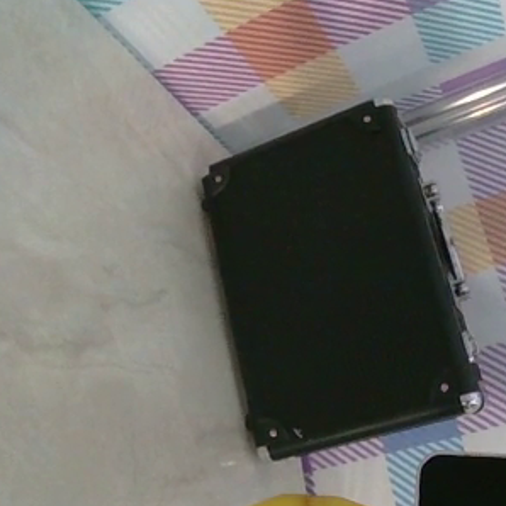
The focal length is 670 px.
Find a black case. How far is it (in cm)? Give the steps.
Position in the image: (342, 281)
Edge pixels: (301, 129), (374, 433)
Size in the image = sqrt((374 - 301)^2 + (433 - 129)^2) = 313 px
Actual size ≈ 28.9 cm
Distance = focal length * actual size / size in the image = 670 * 28.9 / 313 = 61.9 cm
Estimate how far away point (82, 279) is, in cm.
46.1
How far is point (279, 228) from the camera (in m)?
0.629
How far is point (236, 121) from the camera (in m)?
0.800
